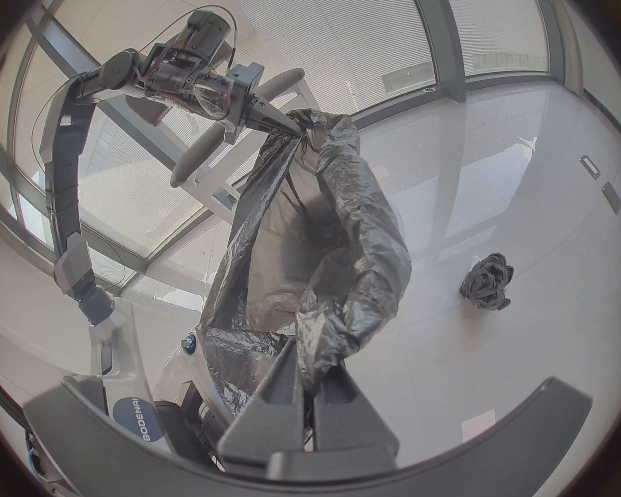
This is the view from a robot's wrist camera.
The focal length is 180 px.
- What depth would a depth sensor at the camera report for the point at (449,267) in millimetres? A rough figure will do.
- 377 millimetres.
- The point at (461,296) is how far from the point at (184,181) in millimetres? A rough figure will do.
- 668 millimetres.
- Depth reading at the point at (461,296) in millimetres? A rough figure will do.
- 337 millimetres.
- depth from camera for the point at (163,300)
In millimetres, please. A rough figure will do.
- 969 millimetres.
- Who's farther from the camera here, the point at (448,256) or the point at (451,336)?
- The point at (448,256).
